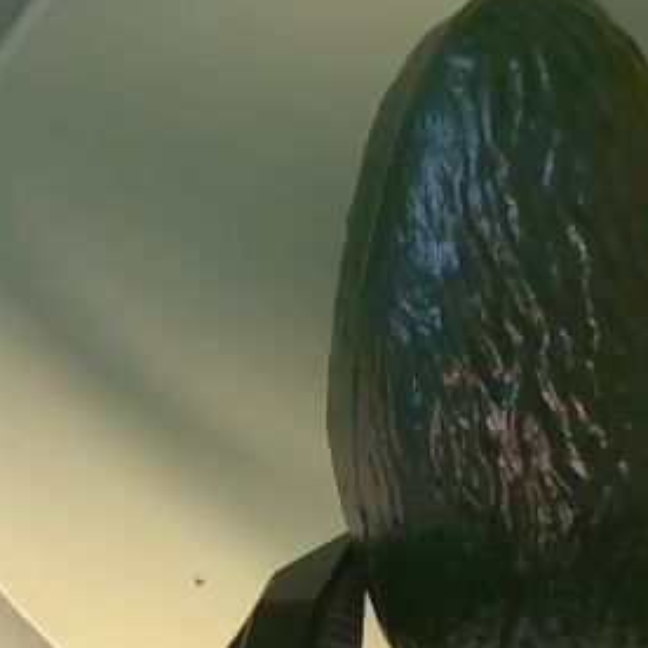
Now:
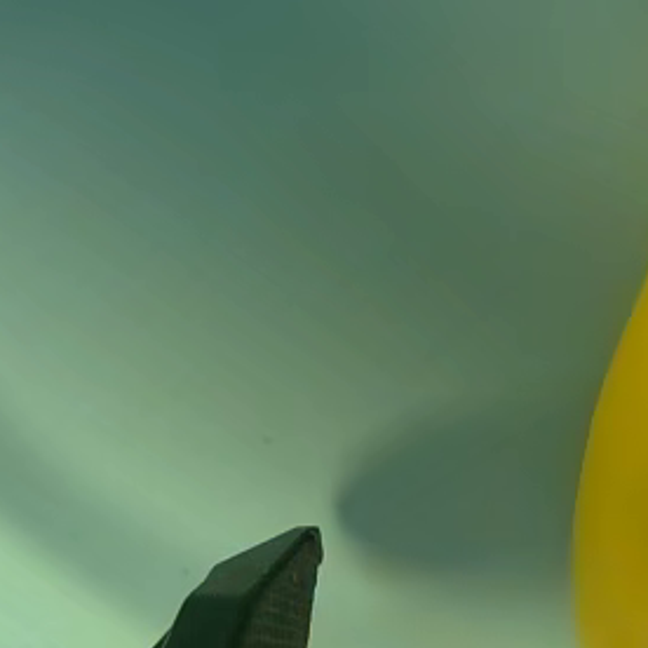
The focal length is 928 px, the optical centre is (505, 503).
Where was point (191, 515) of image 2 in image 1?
hidden
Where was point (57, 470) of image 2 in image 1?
[275, 520]
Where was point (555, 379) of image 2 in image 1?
out of view
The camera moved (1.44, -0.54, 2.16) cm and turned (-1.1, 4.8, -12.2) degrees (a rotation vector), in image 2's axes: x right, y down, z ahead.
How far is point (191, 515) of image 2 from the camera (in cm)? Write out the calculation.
Match in image 1: hidden, so can't triangulate
Depth by eye ≈ 14.6 cm
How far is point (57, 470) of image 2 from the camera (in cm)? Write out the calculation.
Match in image 1: (275, 520)
Lens distortion: small
With the camera's turn undone = (275, 520) rotated by (1.1, -4.8, 12.2) degrees = (195, 444)
Disparity in x = 195 - 57 = 138 px
Pixels from centre = 195 - 505 = -310 px
Depth = (focal length * move right - pixels from centre * move ahead) / disparity = (928 * 1.44 - (-310) * 2.16) / 138 = (1336.32 - (-669.6)) / 138 = 2005.92 / 138 = 14.5 cm
